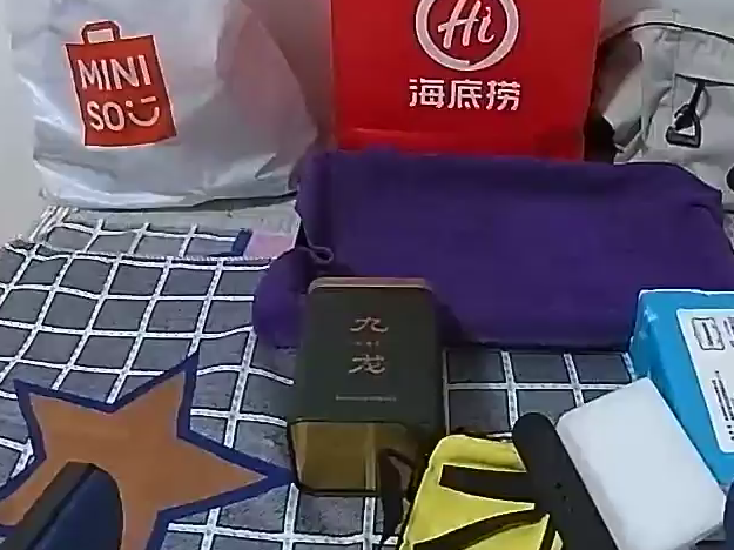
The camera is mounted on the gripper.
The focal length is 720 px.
Where along the depth axis is the purple towel at column 531, row 250, counting from the camera?
1) 100.4 centimeters
2) 57.5 centimeters
2)
Where along the depth axis is the white Miniso bag at column 166, row 96, counting from the camera?
1) 150.9 centimeters
2) 88.2 centimeters
3) 51.6 centimeters
4) 30.2 centimeters
3)
Which is nearest the camera out of the dark box and the white sponge block?
1) the dark box
2) the white sponge block
2)
How far would I have to move to get from the white sponge block at column 648, row 478 to the purple towel at column 531, row 250 in a straight line?
1) 112.1 centimeters
2) 29.6 centimeters
3) 15.2 centimeters
4) 57.6 centimeters
2)
narrower than 14 centimeters, the dark box?
1) No
2) Yes
2)
